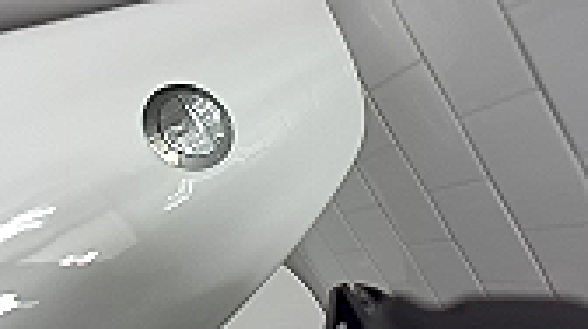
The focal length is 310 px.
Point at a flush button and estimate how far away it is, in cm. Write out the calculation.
Position in the image: (187, 124)
Endpoints: (145, 127), (232, 127)
Span in pixels = 232 - 145 = 87 px
True span ≈ 5.5 cm
Depth = focal length · true span / span in pixels = 310 · 5.5 / 87 = 19.6 cm
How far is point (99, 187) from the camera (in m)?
0.16
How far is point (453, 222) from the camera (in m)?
0.41
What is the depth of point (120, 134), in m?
0.17
